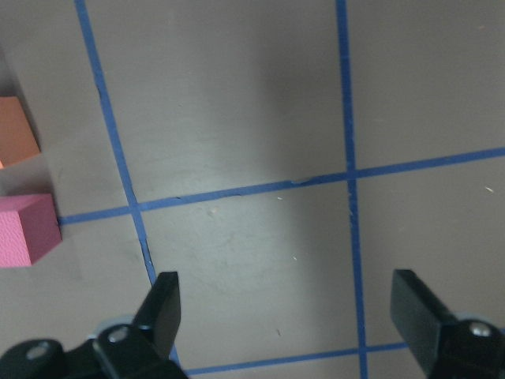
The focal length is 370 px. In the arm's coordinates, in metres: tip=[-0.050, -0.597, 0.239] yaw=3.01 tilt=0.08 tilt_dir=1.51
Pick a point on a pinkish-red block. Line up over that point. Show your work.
Pinkish-red block: pixel (28, 224)
Where the gripper would land: (273, 159)
Gap right in the picture ≈ -0.241 m
Gap up in the picture ≈ -0.051 m
Picture right, in the arm's axes = (cos(yaw), sin(yaw)) = (cos(3.01), sin(3.01)) = (-0.991, 0.131)
Picture up, in the arm's axes = (-sin(yaw), cos(yaw)) = (-0.131, -0.991)
Move = gap right × picture right + gap up × picture up = -0.241 × (-0.991, 0.131) + (-0.051) × (-0.131, -0.991) = (0.246, 0.019) m
New position = tip + move = (-0.050, -0.597) + (0.246, 0.019) = (0.196, -0.578) m
Length of the move = √(0.246² + 0.019²) = 0.247 m
Lined up to begin with (within 0.02 m)? 0.247 ≥ 0.02, so no
